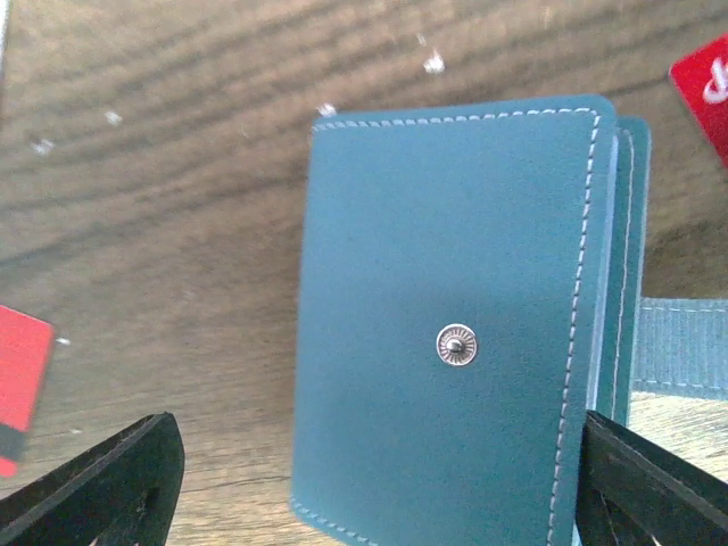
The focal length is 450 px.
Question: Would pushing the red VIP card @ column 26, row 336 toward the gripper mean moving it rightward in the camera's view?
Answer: Yes

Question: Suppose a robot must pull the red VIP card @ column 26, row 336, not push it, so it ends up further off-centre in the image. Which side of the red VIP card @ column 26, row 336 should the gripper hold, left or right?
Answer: Left

